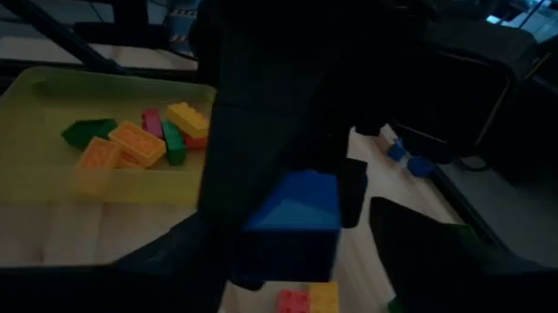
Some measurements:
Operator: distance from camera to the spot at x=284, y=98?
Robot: 85mm.
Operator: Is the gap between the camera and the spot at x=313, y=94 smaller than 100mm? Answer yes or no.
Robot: Yes.
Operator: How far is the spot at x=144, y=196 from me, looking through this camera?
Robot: 353mm.
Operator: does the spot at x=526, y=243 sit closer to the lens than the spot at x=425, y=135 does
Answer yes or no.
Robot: No.
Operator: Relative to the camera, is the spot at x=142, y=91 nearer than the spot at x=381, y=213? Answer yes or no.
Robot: No.
